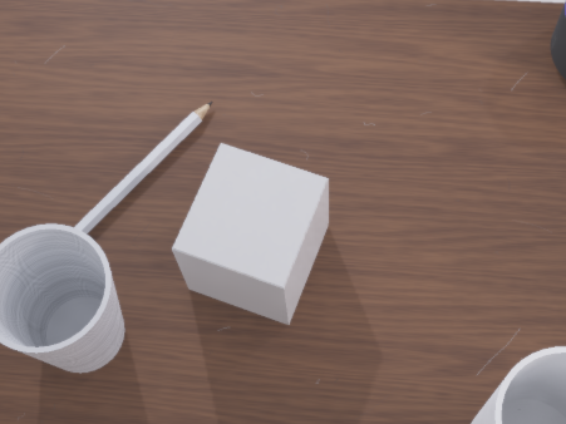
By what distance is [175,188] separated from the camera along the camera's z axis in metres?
0.628

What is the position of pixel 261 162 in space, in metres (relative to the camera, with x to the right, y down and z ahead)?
(-0.013, -0.029, 0.551)

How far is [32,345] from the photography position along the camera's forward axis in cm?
55.0

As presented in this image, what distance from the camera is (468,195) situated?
61.7 centimetres

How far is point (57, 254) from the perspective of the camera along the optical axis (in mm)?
546

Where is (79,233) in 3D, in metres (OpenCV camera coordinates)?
(-0.112, 0.012, 0.519)

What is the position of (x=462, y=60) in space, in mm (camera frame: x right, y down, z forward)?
(127, -107, 658)

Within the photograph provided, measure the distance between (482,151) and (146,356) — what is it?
0.261m

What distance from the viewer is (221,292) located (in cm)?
57.8

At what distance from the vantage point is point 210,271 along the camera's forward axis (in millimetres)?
544

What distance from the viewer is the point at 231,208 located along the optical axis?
0.540 m

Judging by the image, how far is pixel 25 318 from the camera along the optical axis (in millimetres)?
560

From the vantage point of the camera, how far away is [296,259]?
0.530 metres
